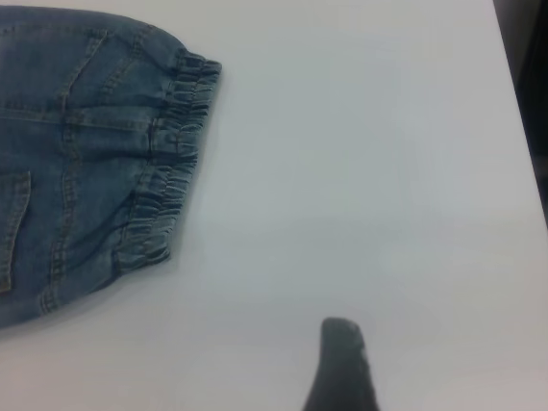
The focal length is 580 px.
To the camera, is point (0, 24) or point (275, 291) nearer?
point (275, 291)

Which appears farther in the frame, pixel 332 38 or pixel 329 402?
pixel 332 38

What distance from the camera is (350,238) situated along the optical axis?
1.462 feet

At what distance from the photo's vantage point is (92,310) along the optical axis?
429 millimetres

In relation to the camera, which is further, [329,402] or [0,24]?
[0,24]

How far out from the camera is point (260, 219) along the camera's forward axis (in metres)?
0.460

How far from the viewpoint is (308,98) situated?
0.520 m

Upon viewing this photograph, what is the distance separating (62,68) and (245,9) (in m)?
0.187

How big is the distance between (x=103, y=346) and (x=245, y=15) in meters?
0.346

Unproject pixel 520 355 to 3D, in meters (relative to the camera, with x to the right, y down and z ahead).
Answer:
(0.162, 0.099, 0.392)

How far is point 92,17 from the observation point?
0.582 meters

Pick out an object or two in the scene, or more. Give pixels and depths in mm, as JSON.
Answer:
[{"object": "waistband", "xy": [167, 167], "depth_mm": 490}]

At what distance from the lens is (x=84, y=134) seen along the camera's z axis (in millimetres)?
510

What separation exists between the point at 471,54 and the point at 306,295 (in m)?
0.278

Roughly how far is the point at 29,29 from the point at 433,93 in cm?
39.8

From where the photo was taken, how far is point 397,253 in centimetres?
43.7

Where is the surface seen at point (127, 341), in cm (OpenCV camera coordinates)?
(-10.4, 9.6, 41.5)

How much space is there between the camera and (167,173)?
0.486 metres
